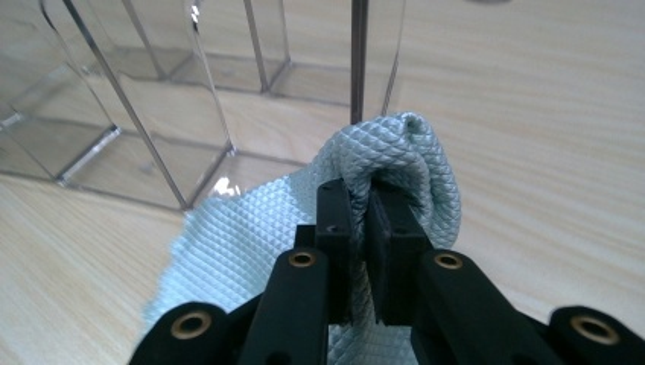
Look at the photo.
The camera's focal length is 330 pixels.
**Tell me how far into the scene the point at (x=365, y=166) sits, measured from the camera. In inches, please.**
3.6 inches

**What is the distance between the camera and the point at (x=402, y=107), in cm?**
21.0 centimetres

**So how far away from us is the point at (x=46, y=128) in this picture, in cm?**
21.7 centimetres

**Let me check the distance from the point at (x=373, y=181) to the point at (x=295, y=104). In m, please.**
0.136 metres

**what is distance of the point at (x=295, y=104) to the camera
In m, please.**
0.219 metres

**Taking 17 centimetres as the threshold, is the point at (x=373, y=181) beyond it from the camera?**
No

